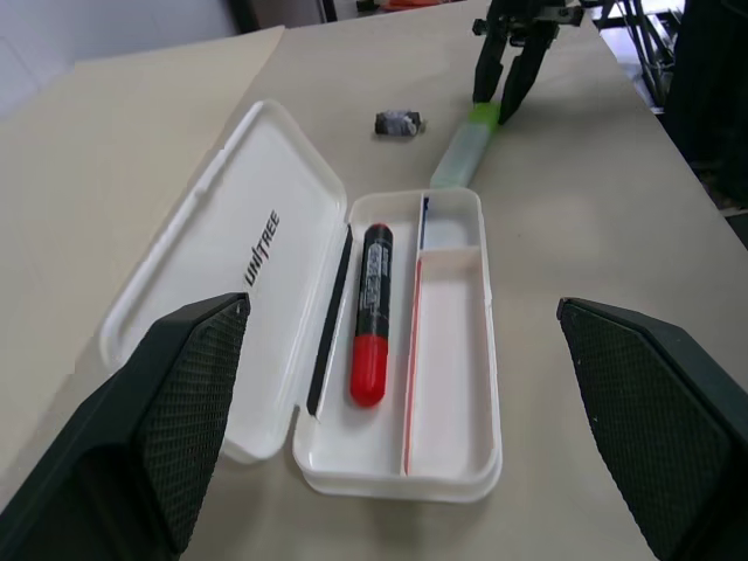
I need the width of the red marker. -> 16 mm wide.
